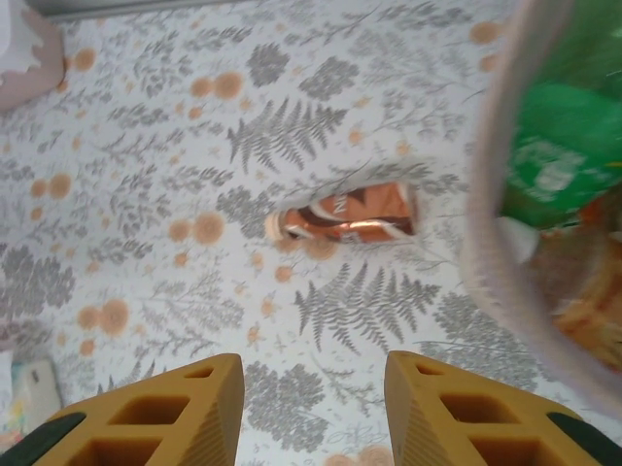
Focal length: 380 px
**Where along the depth axis is the point at 120,324, counting from the camera?
a) 335 millimetres
b) 493 millimetres**
b)

**Determine whether the point at 3,280 is positioned farther from the camera than the point at 384,178.
a) No
b) Yes**
b)

**Find the depth of the point at 399,333.
a) 400 millimetres
b) 199 millimetres**
a)

**Report the depth value at the point at 215,232.
a) 479 millimetres
b) 1005 millimetres**
a)

**Find the depth of the point at 117,262.
a) 511 millimetres
b) 257 millimetres
c) 183 millimetres
d) 363 millimetres**
a)

**Quick one: depth of the point at 429,403?
a) 102 millimetres
b) 67 millimetres**
b)

**I need the actual distance from the point at 120,324 to the point at 399,333, not the on-screen one.
a) 354 millimetres
b) 252 millimetres**
a)

